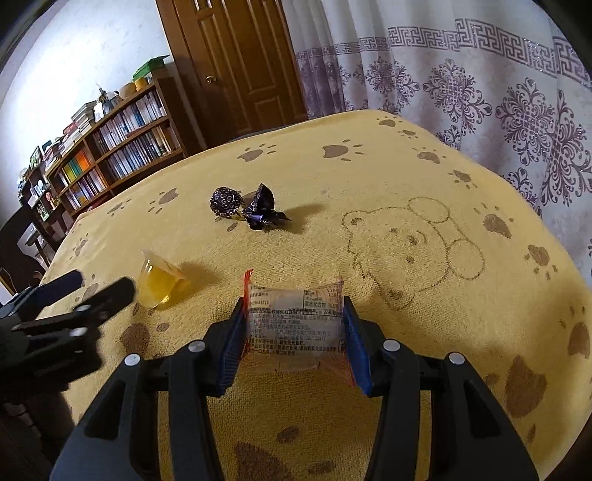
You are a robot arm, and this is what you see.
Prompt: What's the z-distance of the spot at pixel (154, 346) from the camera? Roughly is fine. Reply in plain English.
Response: Somewhere near 141 millimeters.

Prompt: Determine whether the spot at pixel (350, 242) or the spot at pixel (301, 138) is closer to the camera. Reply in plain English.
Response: the spot at pixel (350, 242)

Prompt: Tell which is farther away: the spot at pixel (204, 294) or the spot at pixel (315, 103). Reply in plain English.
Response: The spot at pixel (315, 103) is farther.

